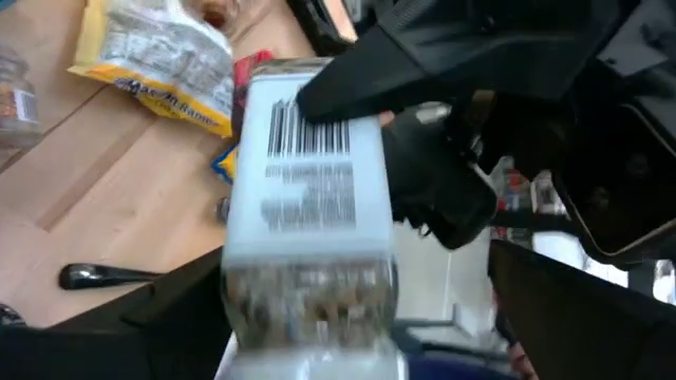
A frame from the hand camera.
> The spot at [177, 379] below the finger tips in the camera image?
yes
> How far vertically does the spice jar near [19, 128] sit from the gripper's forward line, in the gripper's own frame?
24 millimetres up
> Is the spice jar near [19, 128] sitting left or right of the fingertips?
left
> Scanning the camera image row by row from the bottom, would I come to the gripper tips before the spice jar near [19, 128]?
yes
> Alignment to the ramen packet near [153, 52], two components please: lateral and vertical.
158 millimetres to the left and 69 millimetres up
